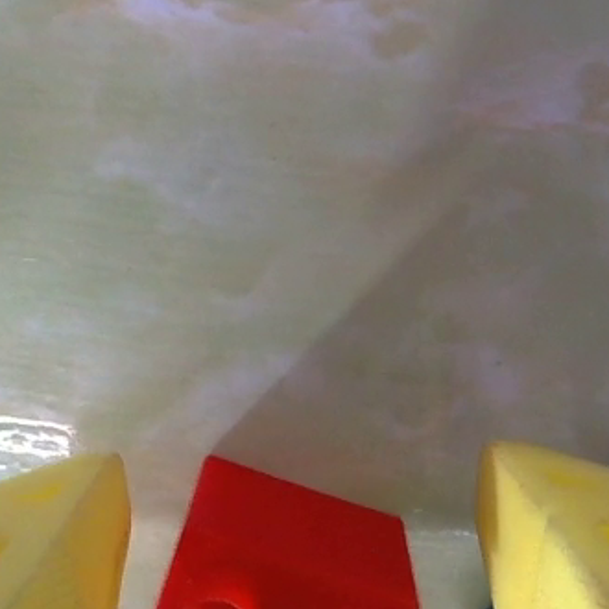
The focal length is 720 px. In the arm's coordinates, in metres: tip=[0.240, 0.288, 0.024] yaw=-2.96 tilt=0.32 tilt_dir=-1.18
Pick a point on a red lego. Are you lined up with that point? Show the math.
Red lego: at (279, 560)
Spot straight below the gripper: (306, 438)
Gap right in the picture ≈ -0.003 m
Gap up in the picture ≈ -0.009 m
Picture right, in the arm's axes = (cos(yaw), sin(yaw)) = (cos(-2.96), sin(-2.96)) = (-0.984, -0.181)
Picture up, in the arm's axes = (-sin(yaw), cos(yaw)) = (0.181, -0.984)
Move = gap right × picture right + gap up × picture up = -0.003 × (-0.984, -0.181) + (-0.009) × (0.181, -0.984) = (0.001, 0.009) m
Target = tip + move = (0.240, 0.288) + (0.001, 0.009) = (0.241, 0.297) m
Length of the move = √(0.001² + 0.009²) = 0.009 m
Lined up (within 0.02 m)? 0.009 < 0.02, so yes
